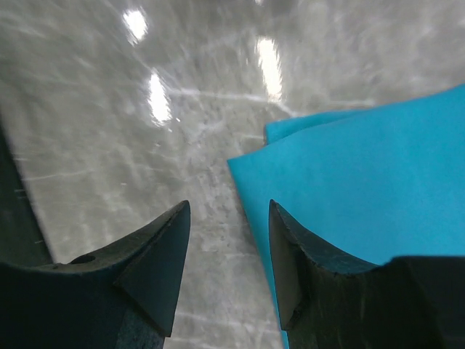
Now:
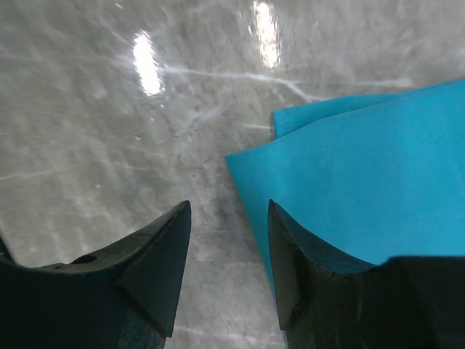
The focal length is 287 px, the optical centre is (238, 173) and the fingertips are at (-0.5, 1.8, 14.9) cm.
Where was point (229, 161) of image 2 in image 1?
[230, 164]
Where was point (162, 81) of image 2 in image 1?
[179, 101]
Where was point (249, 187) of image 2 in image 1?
[247, 186]
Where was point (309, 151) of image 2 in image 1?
[294, 155]
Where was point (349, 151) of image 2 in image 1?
[326, 157]
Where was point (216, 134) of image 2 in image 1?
[220, 142]
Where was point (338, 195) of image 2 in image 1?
[318, 191]
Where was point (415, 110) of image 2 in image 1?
[378, 123]
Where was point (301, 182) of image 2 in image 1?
[288, 181]
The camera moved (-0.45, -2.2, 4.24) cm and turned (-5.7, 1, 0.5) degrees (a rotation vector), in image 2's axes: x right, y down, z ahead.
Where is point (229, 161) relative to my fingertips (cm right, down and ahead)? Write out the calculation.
Same point in image 1: (230, 164)
Lens distortion: small
Without the rotation = (230, 164) rotated by (5.7, -1, -0.5) degrees = (225, 135)
Shift in y = 135 - 161 = -26 px
Pixels from centre = 135 - 173 = -38 px
Depth = (focal length * move down - pixels from centre * move ahead) / shift = (287 * (-2.2) - (-38) * 4.24) / (-26) = (-631.4 - (-161.12)) / (-26) = -470.28 / (-26) = 18.1 cm
Right of the camera = (x - centre x) * depth / focal length = (229 - 238) * 18.1 / 287 = -0.6 cm
Down from the camera = (y - centre y) * depth / focal length = (161 - 173) * 18.1 / 287 = -0.8 cm
From the fingertips = (right, down, depth) - fingertips = (-0.6, -0.8, 18.1) - (-0.5, 1.8, 14.9) = (-0.1, -2.6, 3.2) cm
Between the fingers? no
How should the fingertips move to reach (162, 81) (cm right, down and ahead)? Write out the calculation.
Same point in image 1: (179, 101)
Lens distortion: small
Without the rotation = (179, 101) rotated by (5.7, -1, -0.5) degrees = (171, 70)
Shift in y = 70 - 81 = -11 px
Pixels from centre = 70 - 173 = -103 px
Depth = (focal length * move down - pixels from centre * move ahead) / shift = (287 * (-2.2) - (-103) * 4.24) / (-11) = (-631.4 - (-436.72)) / (-11) = -194.68 / (-11) = 17.7 cm
Right of the camera = (x - centre x) * depth / focal length = (162 - 238) * 17.7 / 287 = -4.7 cm
Down from the camera = (y - centre y) * depth / focal length = (81 - 173) * 17.7 / 287 = -5.7 cm
From the fingertips = (right, down, depth) - fingertips = (-4.7, -5.7, 17.7) - (-0.5, 1.8, 14.9) = (-4.2, -7.5, 2.8) cm
Between the fingers? no
